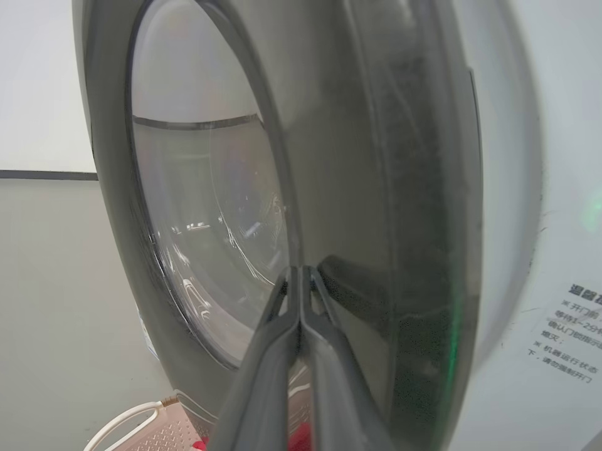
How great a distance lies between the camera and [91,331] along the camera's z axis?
67.0 centimetres

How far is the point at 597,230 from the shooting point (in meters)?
0.15

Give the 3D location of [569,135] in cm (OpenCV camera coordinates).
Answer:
(12.7, -4.3, 14.9)

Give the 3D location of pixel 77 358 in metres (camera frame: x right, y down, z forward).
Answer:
(-0.522, 0.310, 0.666)

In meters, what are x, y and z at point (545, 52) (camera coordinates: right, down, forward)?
(0.113, -0.080, 0.147)

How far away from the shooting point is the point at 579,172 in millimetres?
150

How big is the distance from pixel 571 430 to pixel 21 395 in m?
0.90

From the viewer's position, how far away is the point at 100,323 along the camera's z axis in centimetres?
67.1

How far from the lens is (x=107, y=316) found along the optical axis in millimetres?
680

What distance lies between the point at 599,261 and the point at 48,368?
0.93m

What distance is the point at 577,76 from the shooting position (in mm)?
141

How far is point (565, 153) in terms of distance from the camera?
0.15 meters

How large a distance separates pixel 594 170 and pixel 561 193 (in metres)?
0.02

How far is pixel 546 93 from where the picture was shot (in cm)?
15.1

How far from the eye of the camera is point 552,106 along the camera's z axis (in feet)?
0.49
